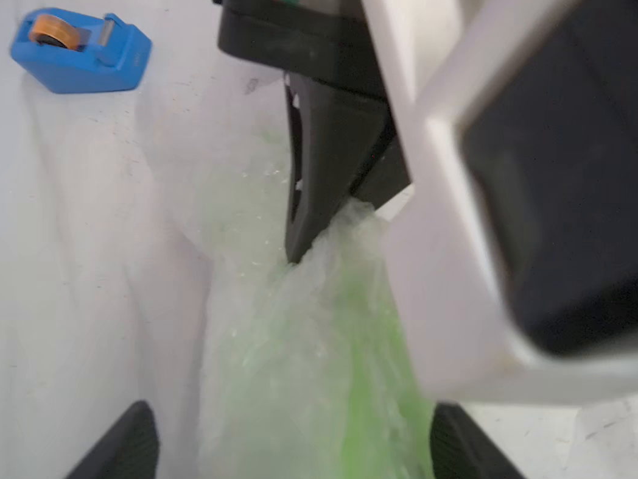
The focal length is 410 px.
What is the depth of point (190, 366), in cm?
27.2
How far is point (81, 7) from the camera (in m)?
0.447
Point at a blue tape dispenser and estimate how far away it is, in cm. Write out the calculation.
Position in the image: (84, 54)
Opposite edges: (12, 46), (147, 59)
Size in pixels = sqrt((147 - 12)^2 + (59 - 46)^2) = 136 px
Real size: about 11.8 cm
Depth = focal length * real size / size in pixels = 410 * 11.8 / 136 = 35.6 cm
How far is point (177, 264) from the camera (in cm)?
30.1
